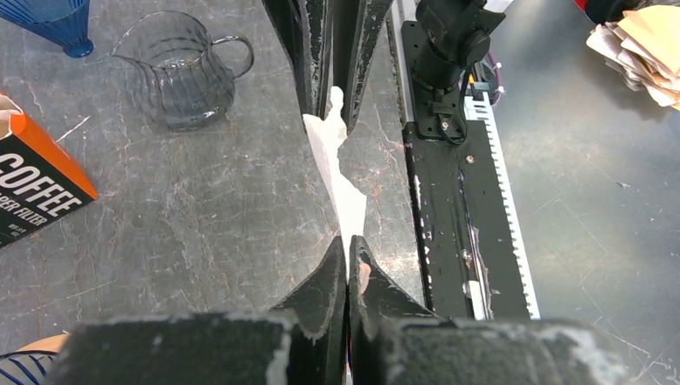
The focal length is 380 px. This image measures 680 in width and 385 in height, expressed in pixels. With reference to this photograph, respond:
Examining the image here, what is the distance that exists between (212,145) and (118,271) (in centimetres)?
16.5

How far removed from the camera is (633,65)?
0.56m

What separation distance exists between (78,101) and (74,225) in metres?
0.15

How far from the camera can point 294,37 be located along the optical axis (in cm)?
13.7

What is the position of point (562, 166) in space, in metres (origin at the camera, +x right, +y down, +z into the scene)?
(0.304, -0.036, 0.503)

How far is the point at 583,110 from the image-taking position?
549 millimetres

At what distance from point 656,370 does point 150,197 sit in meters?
0.59

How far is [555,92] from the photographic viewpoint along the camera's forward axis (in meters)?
0.56

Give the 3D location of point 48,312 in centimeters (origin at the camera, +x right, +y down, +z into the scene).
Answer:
(-26.8, 11.0, 35.4)

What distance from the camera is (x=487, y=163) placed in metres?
0.49

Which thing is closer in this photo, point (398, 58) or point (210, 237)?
point (210, 237)

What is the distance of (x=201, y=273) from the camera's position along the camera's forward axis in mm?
386

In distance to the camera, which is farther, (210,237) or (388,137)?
(388,137)

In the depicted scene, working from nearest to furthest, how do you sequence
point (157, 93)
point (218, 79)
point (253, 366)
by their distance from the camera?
point (253, 366) → point (157, 93) → point (218, 79)

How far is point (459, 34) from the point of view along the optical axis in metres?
0.40

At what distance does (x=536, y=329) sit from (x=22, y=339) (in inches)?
17.63

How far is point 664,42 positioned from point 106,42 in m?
0.78

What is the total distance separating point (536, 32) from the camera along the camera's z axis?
0.60 meters

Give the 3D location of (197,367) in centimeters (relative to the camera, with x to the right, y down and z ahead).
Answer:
(-1.2, 1.4, 3.1)

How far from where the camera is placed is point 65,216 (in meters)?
0.39

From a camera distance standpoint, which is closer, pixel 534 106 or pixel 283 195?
pixel 283 195

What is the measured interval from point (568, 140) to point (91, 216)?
1.972 feet

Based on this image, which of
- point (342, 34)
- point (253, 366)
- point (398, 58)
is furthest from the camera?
point (398, 58)
